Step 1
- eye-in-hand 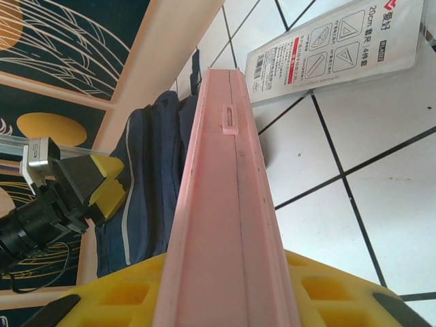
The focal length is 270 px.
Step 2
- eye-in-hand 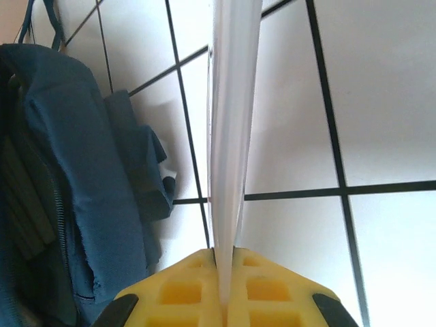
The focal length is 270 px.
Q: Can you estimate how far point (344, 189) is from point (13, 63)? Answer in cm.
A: The straight-line distance between point (13, 63) and point (344, 189) is 22.5 cm.
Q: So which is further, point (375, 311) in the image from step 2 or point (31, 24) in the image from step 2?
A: Of the two, point (375, 311) in the image from step 2 and point (31, 24) in the image from step 2, the farther is point (31, 24) in the image from step 2.
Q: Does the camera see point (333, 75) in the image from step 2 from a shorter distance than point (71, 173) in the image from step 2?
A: Yes
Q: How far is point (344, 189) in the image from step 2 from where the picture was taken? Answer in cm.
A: Seen from the camera, point (344, 189) in the image from step 2 lies at a depth of 12.8 cm.
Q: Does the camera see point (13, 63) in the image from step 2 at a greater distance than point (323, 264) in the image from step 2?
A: Yes
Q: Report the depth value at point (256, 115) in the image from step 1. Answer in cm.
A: The image puts point (256, 115) in the image from step 1 at a depth of 35.5 cm.
